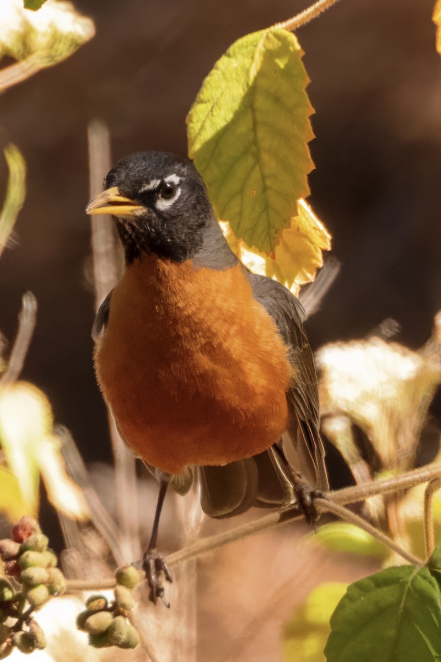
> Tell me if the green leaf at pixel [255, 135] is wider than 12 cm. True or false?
False
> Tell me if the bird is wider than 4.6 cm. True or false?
True
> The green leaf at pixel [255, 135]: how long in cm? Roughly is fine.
About 8 cm.
